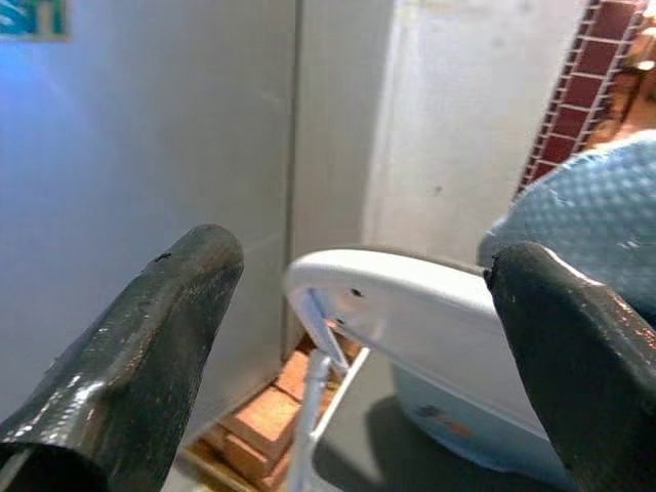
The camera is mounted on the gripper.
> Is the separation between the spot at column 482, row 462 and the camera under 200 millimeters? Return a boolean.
false
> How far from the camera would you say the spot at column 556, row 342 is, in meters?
about 0.076 meters
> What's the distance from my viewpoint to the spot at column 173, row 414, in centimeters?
about 7.2 centimeters
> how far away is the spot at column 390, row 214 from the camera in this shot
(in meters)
about 0.964 meters
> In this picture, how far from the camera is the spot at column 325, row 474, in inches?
about 18.5 inches
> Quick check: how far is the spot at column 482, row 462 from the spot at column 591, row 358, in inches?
about 18.4 inches
